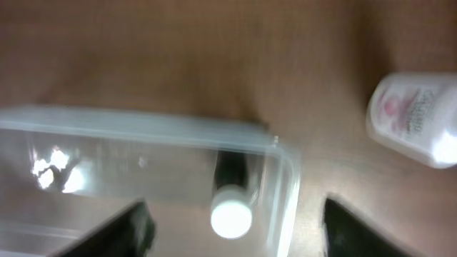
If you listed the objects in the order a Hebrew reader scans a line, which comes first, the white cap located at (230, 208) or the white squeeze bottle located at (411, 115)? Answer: the white squeeze bottle
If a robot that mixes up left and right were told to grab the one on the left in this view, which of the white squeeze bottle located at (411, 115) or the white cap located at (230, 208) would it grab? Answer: the white squeeze bottle
